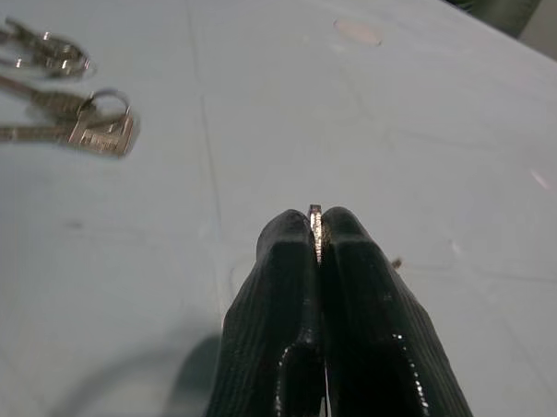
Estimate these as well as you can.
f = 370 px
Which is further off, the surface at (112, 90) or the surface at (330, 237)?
The surface at (112, 90)

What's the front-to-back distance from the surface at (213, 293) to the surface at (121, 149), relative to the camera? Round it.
3 cm

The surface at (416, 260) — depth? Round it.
16 cm

